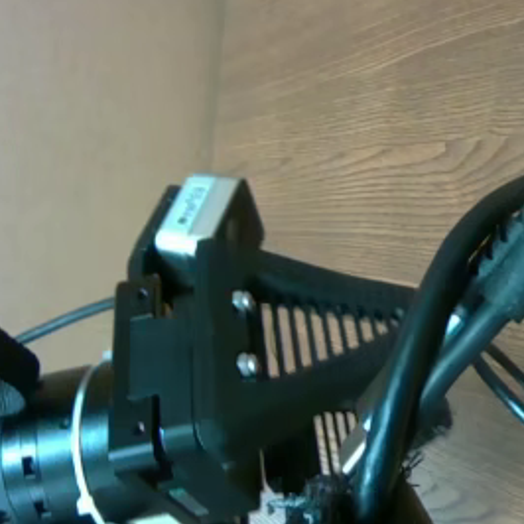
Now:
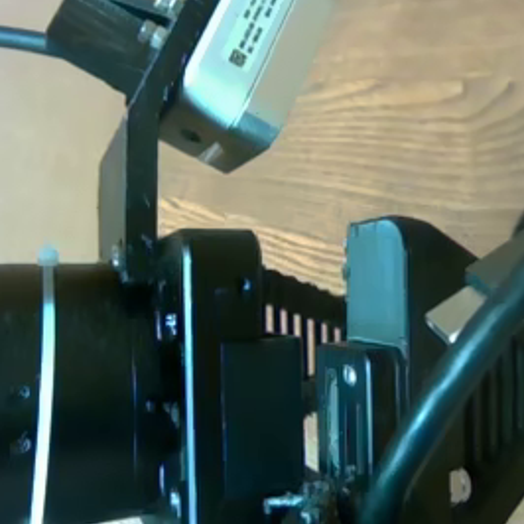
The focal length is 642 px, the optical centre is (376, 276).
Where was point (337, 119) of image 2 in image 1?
[358, 179]
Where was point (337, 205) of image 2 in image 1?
[367, 246]
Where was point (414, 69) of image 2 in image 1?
[409, 136]
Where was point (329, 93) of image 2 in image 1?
[349, 159]
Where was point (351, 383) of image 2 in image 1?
moved
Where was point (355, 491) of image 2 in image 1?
on the gripper
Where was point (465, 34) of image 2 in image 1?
[442, 107]
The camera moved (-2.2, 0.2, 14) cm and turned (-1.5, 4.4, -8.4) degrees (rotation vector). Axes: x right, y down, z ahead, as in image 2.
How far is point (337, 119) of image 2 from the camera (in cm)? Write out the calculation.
Match in image 1: (358, 179)
Lens distortion: small
Without the rotation = (358, 179) rotated by (1.5, -4.4, 8.4) degrees = (324, 156)
Disparity in y = 156 − 119 = 37 px
Pixels from centre = 156 − 276 = -120 px
Depth = (focal length × move down − pixels from centre × move ahead) / disparity = (642 × 0.2 − (-120) × 14) / 37 = (128.4 − (-1680)) / 37 = 1808.4 / 37 = 48.9 cm
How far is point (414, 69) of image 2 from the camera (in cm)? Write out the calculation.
Match in image 1: (409, 136)
Lens distortion: small
Without the rotation = (409, 136) rotated by (1.5, -4.4, 8.4) degrees = (381, 121)
Disparity in y = 121 − 69 = 52 px
Pixels from centre = 121 − 276 = -155 px
Depth = (focal length × move down − pixels from centre × move ahead) / disparity = (642 × 0.2 − (-155) × 14) / 52 = (128.4 − (-2170)) / 52 = 2298.4 / 52 = 44.2 cm
